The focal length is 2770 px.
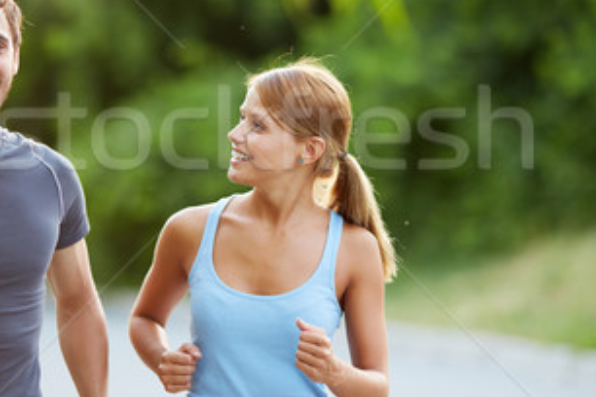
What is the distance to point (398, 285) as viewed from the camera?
33.2 meters

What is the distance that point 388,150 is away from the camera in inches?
1441

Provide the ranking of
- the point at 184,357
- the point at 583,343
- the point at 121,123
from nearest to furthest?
the point at 184,357
the point at 583,343
the point at 121,123

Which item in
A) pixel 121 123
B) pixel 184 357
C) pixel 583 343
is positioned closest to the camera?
pixel 184 357

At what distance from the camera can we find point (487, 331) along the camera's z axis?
26.0m

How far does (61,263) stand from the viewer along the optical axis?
17.1 ft

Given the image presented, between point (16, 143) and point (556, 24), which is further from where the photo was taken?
point (556, 24)

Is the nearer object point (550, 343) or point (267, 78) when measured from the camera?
point (267, 78)

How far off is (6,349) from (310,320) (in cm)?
52

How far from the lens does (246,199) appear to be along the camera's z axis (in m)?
5.12

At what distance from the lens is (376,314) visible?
4.92 metres

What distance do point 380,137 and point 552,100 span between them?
292cm

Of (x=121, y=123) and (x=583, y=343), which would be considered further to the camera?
(x=121, y=123)

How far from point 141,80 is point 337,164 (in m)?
30.9

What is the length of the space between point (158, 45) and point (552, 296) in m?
9.28

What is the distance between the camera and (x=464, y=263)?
34.5m

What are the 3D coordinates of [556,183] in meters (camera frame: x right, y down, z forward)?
(3.24, -0.18, 34.85)

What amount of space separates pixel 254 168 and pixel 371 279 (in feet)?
0.94

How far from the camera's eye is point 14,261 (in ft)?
15.4

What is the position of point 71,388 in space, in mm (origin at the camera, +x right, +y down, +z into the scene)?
(-1530, 1280, 18699)

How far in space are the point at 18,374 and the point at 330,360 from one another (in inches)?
23.2

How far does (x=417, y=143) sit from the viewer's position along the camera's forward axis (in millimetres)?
37346

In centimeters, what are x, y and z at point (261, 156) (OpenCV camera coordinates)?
(-6, -7, 493)
